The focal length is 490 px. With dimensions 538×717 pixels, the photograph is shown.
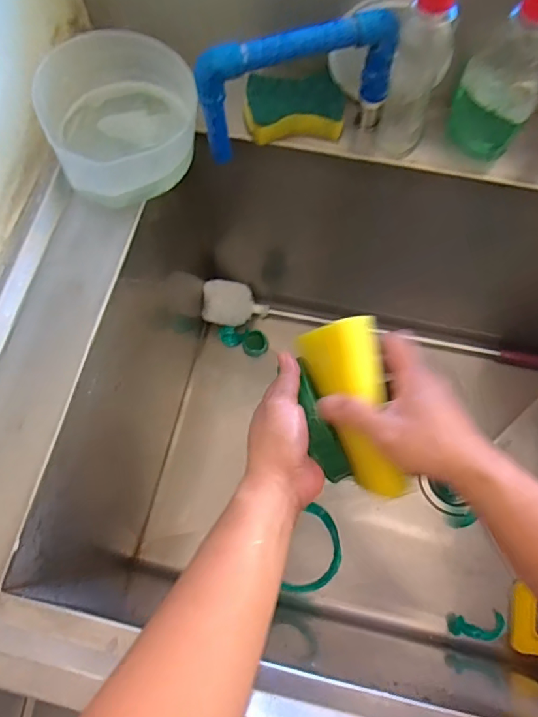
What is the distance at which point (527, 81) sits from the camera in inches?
16.88

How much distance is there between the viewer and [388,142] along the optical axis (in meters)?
0.491

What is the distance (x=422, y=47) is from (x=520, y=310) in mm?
589

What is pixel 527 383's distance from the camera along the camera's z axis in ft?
2.674

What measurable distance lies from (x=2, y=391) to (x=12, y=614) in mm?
176

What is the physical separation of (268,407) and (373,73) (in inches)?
12.51

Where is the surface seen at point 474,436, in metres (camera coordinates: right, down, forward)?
(0.149, 0.056, 0.356)

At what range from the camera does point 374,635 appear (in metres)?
0.685

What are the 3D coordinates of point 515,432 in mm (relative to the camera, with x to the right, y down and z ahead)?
(399, 120, 796)

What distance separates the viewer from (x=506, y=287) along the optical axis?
2.864 ft

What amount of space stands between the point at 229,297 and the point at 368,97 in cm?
38.2

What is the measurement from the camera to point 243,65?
15.84 inches

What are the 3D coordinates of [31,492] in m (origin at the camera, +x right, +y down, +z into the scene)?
(-0.189, 0.107, 0.393)

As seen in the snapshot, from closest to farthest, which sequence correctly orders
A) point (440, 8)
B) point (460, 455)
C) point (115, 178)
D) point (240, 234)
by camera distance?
point (460, 455) < point (440, 8) < point (115, 178) < point (240, 234)

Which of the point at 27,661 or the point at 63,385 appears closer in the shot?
the point at 27,661

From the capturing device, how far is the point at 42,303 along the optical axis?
452 mm

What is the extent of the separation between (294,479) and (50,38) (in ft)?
1.633

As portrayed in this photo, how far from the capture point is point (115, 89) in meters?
0.497

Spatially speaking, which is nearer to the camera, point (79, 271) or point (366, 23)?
point (366, 23)

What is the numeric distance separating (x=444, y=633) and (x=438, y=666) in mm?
44

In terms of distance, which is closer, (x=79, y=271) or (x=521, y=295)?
(x=79, y=271)

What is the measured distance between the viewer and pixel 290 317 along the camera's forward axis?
859 millimetres

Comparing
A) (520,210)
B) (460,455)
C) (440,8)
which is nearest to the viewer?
(460,455)
